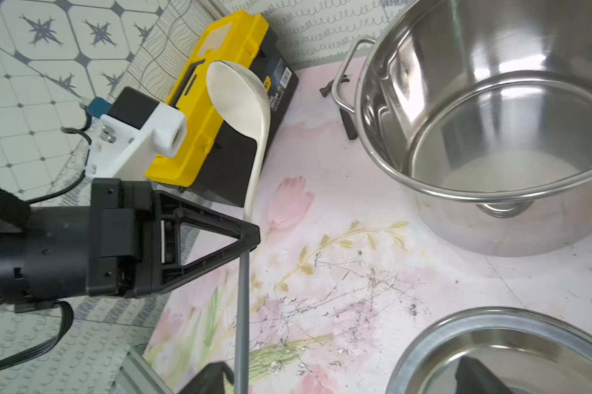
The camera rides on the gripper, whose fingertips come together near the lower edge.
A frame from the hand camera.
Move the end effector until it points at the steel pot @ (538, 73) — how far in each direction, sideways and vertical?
right by 26.1 centimetres; up by 7.4 centimetres

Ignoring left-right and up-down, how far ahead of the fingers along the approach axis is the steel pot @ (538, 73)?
35.3 centimetres

